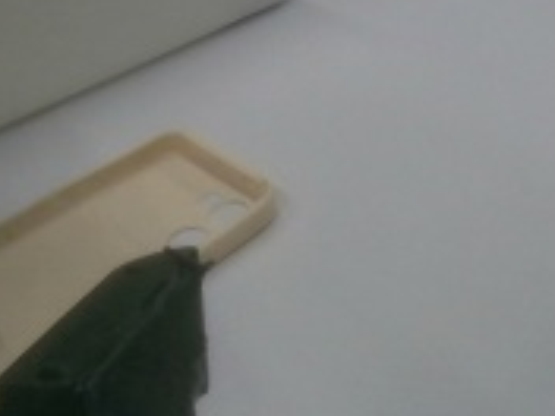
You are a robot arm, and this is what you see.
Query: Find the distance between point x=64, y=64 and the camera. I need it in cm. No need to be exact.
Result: 37 cm
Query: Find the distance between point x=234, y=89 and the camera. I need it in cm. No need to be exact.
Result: 37 cm
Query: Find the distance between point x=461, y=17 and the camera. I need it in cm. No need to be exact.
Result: 39 cm
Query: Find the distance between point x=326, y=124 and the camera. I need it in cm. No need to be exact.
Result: 33 cm
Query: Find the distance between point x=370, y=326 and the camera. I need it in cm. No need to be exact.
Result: 24 cm
